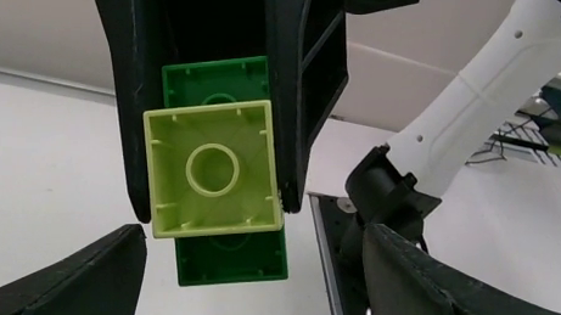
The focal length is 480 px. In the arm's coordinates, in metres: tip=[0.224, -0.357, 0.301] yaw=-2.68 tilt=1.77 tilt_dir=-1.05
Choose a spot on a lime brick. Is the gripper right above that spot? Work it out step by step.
Lime brick: at (214, 167)
Where the gripper would land: (250, 233)
Gap right in the picture ≈ -0.017 m
Gap up in the picture ≈ -0.011 m (measured parallel to the ground, though from here the point appears above the landing spot)
Picture right, in the arm's axes = (cos(yaw), sin(yaw)) = (cos(-2.68), sin(-2.68)) = (-0.895, -0.445)
Picture up, in the arm's axes = (-sin(yaw), cos(yaw)) = (0.445, -0.895)
Move = gap right × picture right + gap up × picture up = -0.017 × (-0.895, -0.445) + (-0.011) × (0.445, -0.895) = (0.010, 0.017) m
Goal = tip + move = (0.224, -0.357) + (0.010, 0.017) = (0.234, -0.340) m
Length of the move = √(0.010² + 0.017²) = 0.01972 m
Lined up (within 0.02 m)? 0.01972 < 0.02, so yes
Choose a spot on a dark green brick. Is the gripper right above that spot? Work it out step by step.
Dark green brick: at (231, 260)
Where the gripper would land: (250, 233)
Gap right in the picture ≈ -0.005 m
Gap up in the picture ≈ -0.015 m
Picture right, in the arm's axes = (cos(yaw), sin(yaw)) = (cos(-2.68), sin(-2.68)) = (-0.895, -0.445)
Picture up, in the arm's axes = (-sin(yaw), cos(yaw)) = (0.445, -0.895)
Move = gap right × picture right + gap up × picture up = -0.005 × (-0.895, -0.445) + (-0.015) × (0.445, -0.895) = (-0.002, 0.016) m
Goal = tip + move = (0.224, -0.357) + (-0.002, 0.016) = (0.222, -0.341) m
Length of the move = √((-0.002)² + 0.016²) = 0.016 m
Lined up (within 0.02 m)? 0.016 < 0.02, so yes
